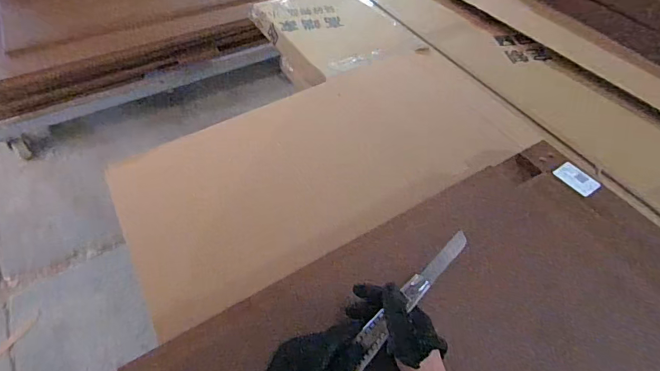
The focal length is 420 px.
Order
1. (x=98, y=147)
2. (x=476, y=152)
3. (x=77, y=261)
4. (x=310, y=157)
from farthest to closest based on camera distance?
(x=98, y=147) → (x=77, y=261) → (x=310, y=157) → (x=476, y=152)

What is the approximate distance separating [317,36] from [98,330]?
1205 millimetres

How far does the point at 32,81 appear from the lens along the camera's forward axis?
5.431 feet

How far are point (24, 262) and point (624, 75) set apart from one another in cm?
209.4

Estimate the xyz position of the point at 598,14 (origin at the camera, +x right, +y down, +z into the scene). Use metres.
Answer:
(0.756, -0.484, 1.237)

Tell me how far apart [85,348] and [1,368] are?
10.22 inches

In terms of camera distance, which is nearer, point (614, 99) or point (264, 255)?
point (264, 255)

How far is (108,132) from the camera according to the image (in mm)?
1971

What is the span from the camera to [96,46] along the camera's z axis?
5.729 ft

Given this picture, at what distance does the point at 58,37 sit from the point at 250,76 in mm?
821

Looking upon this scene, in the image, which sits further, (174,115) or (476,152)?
(174,115)

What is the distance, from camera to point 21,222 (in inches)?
63.46

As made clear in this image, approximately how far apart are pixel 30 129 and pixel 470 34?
1850 mm

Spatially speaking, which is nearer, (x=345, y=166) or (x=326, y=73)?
(x=345, y=166)

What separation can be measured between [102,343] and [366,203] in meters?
1.134

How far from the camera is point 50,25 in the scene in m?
1.725

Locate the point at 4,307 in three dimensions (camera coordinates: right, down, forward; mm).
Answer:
(-1163, 436, 1414)

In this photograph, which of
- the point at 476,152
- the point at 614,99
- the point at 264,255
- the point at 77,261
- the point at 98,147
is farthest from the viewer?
the point at 98,147

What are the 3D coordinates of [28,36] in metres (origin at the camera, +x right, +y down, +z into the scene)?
(-1.255, -0.621, 1.641)

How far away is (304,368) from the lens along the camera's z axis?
0.496m

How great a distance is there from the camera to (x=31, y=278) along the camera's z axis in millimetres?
1477

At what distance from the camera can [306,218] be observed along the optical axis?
2.472ft

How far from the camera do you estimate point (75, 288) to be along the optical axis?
145.5 centimetres
